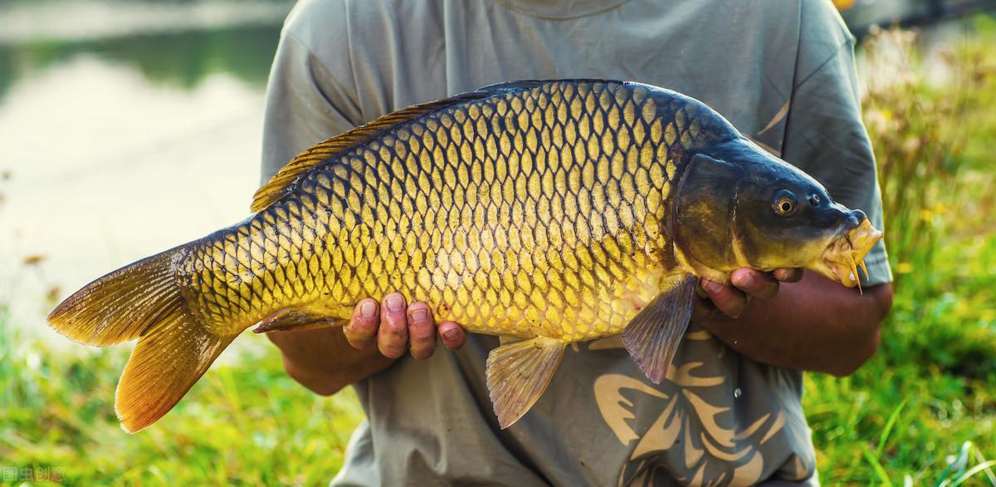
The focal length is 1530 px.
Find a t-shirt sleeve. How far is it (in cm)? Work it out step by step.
Pixel: (836, 142)
Opposite edges: (803, 46), (877, 283)
Span in pixels = √((877 − 803)² + (283 − 46)²) = 248 px
True span ≈ 20.0 cm
Depth = focal length × true span ÷ span in pixels = 1530 × 20.0 ÷ 248 = 123.4 cm
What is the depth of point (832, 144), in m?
1.227
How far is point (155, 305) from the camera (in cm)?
108.8
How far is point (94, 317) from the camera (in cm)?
107.1
